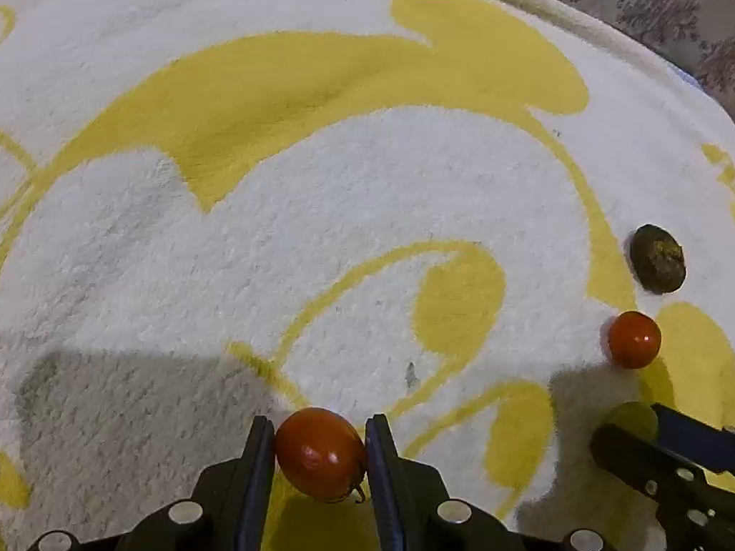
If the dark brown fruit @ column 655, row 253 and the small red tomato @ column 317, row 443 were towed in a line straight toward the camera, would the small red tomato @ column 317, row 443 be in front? Yes
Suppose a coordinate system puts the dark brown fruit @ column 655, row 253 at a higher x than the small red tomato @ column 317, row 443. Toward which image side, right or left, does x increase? Right
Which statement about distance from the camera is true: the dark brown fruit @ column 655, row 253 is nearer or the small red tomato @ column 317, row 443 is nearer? The small red tomato is nearer
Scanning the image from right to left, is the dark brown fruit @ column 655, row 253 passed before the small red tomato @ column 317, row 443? Yes
